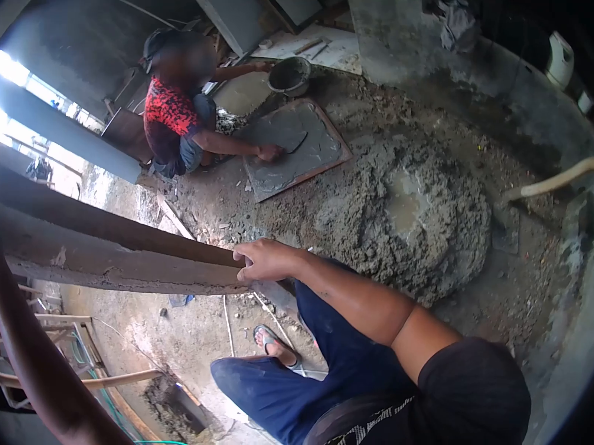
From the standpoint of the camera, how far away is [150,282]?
1.419 ft

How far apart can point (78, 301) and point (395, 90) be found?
3409 millimetres

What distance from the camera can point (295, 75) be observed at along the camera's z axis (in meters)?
1.162

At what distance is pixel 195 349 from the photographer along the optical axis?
1.099 m

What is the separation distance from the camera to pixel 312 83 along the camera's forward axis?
3.977ft

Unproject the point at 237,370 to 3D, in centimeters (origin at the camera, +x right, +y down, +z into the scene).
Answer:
(-15.6, 41.4, 52.5)

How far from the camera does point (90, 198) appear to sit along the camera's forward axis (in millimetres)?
2042

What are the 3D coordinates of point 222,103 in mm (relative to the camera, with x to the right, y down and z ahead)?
(-494, -805, 1336)

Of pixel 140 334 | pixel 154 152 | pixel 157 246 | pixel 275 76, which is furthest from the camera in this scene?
pixel 140 334

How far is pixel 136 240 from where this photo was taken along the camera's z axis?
378 mm

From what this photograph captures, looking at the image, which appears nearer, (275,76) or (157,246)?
(157,246)

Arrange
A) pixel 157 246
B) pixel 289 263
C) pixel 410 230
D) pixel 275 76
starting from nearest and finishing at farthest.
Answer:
1. pixel 289 263
2. pixel 157 246
3. pixel 410 230
4. pixel 275 76

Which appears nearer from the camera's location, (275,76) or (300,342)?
(300,342)

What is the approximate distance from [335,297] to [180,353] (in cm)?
128.7

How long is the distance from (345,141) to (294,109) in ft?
1.178

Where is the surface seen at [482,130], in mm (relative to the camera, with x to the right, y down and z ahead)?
(969, -454, 806)

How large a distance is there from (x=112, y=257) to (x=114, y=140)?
135.1 centimetres

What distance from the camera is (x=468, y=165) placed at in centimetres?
82.7

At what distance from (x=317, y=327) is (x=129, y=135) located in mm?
1555

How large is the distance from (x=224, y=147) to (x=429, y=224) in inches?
33.96

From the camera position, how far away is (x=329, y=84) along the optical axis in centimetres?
116.3

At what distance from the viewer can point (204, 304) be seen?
1.164 m
